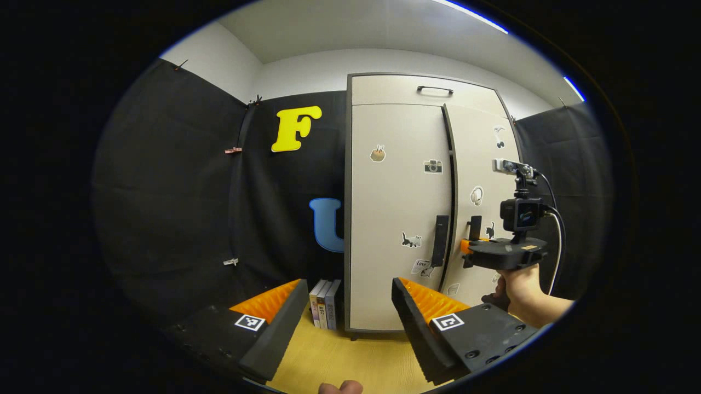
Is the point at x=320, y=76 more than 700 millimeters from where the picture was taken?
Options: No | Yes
Yes

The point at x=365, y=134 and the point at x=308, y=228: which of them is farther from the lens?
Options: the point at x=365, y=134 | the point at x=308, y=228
the point at x=308, y=228

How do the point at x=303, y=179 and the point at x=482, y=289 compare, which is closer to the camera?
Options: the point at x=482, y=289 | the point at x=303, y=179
the point at x=482, y=289

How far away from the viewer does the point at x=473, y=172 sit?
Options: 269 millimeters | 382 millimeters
382 millimeters

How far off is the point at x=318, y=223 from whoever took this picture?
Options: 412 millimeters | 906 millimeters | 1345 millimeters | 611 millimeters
906 millimeters

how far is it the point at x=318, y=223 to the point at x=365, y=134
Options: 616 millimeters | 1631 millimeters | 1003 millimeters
616 millimeters

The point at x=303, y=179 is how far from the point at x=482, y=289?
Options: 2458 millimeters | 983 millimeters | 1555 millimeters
983 millimeters

